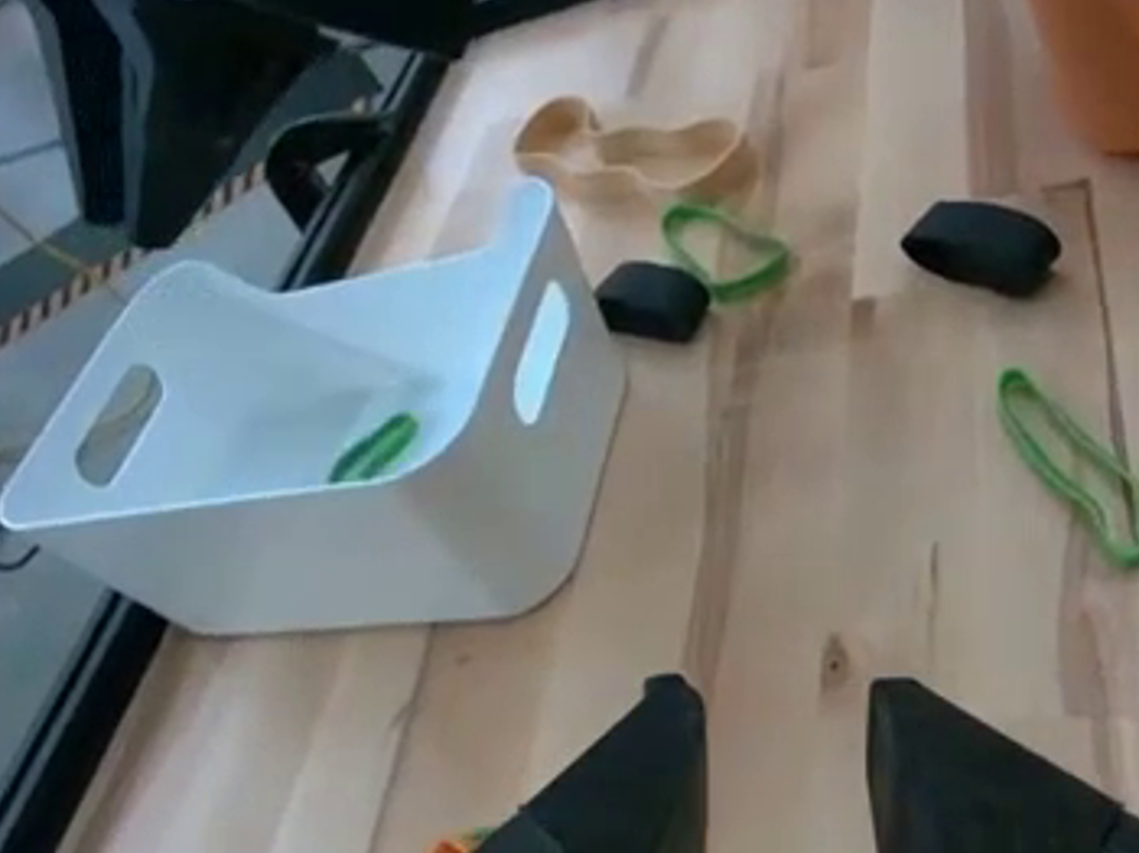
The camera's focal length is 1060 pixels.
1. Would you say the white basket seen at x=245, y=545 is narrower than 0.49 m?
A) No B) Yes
B
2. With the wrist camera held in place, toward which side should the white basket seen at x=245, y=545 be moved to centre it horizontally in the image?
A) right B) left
A
